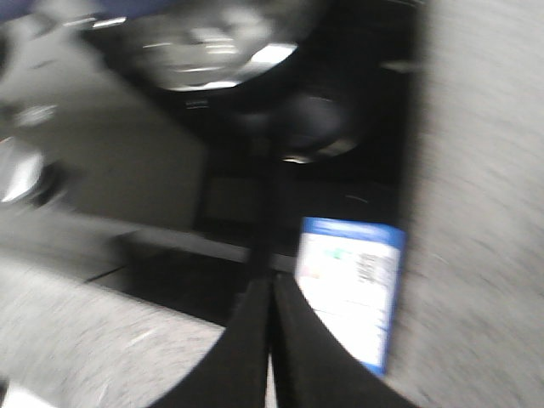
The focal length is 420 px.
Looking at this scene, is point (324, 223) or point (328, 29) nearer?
point (324, 223)

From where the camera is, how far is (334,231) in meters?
0.225

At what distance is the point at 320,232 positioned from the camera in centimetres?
22.9

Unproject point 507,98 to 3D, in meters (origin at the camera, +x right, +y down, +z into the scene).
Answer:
(0.119, -0.048, 0.212)

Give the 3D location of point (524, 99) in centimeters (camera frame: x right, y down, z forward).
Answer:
(12.6, -4.6, 20.8)

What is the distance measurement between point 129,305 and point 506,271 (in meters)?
0.228

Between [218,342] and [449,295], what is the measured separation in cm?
14.2

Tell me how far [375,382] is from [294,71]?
0.737ft

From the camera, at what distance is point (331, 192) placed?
234 mm

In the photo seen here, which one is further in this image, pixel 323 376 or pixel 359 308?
pixel 359 308

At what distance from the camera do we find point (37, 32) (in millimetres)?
501

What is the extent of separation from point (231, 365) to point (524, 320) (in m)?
0.157

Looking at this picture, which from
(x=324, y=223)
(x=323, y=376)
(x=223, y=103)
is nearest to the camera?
(x=323, y=376)

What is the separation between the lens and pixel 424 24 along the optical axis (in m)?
0.245

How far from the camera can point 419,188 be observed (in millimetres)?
218

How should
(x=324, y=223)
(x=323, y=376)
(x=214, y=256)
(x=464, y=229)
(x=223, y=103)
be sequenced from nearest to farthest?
(x=323, y=376)
(x=464, y=229)
(x=324, y=223)
(x=214, y=256)
(x=223, y=103)

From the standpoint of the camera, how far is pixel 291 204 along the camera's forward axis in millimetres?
244

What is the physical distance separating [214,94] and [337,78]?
0.090 metres

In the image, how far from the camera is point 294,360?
0.078 m

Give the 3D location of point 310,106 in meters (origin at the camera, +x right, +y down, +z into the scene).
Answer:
(0.026, -0.055, 0.262)

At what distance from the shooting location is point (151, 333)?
0.890 feet

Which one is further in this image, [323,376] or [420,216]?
[420,216]

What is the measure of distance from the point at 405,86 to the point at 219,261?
0.149 metres
